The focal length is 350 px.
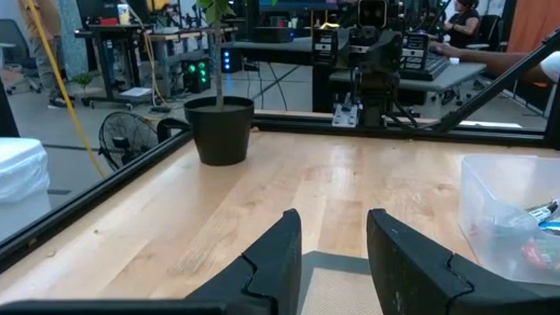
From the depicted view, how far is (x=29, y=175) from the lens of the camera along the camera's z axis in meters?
1.358

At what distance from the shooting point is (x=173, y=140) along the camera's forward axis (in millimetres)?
674

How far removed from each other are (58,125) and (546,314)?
4.220 meters

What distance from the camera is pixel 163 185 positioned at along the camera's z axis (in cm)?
53.2

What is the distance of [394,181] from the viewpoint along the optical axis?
20.84 inches

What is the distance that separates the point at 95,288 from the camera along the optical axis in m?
0.332

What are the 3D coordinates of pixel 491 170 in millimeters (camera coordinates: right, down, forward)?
(256, 16, 407)

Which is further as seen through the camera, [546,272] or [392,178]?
[392,178]

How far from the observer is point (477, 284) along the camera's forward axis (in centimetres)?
5.9

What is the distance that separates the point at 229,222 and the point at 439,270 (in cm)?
38.4

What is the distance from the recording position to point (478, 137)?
0.680 meters

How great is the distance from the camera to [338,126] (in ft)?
2.425

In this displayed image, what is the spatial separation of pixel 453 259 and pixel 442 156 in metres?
0.609

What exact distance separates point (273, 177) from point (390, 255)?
0.473m

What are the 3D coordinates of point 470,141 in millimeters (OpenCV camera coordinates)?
(387, -32, 683)

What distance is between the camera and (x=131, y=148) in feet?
6.420

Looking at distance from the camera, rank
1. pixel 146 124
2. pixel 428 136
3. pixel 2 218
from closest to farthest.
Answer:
pixel 428 136
pixel 2 218
pixel 146 124

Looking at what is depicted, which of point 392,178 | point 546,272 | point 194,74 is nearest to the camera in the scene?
point 546,272

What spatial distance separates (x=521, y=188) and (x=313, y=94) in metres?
0.828

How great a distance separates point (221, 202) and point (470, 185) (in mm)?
311

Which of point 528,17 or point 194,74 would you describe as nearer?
point 528,17

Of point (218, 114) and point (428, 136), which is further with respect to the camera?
point (428, 136)

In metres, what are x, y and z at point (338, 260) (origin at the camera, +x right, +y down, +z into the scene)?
(0.061, 0.107, 0.360)
